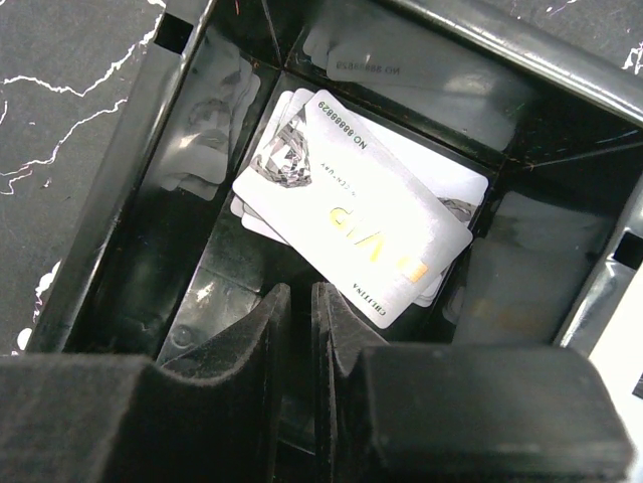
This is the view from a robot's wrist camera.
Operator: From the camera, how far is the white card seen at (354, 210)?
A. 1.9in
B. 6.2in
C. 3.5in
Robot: B
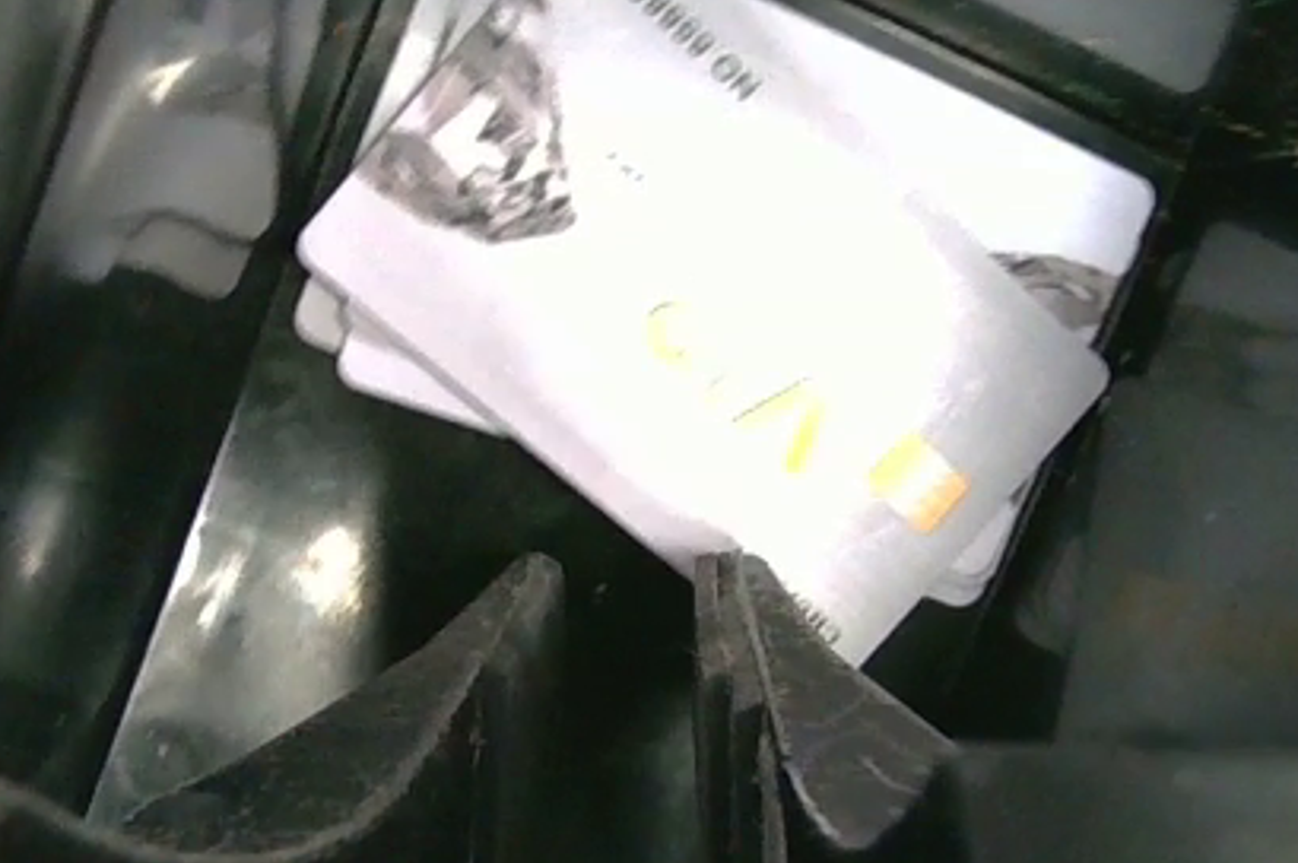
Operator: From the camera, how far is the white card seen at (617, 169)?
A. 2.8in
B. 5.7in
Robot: B
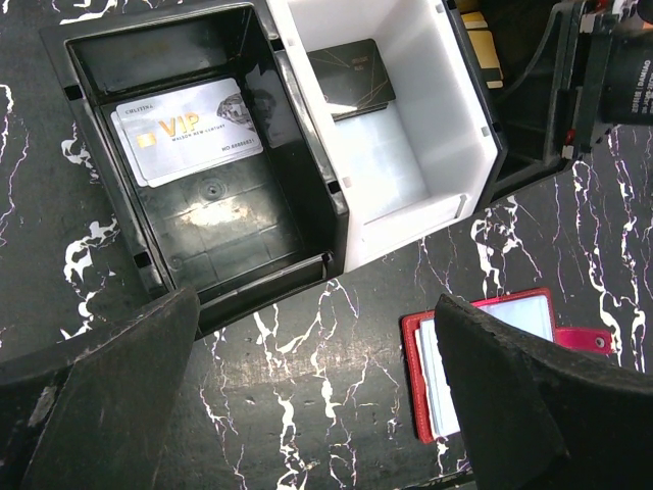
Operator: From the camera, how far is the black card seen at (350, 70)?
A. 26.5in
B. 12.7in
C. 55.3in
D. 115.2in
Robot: B
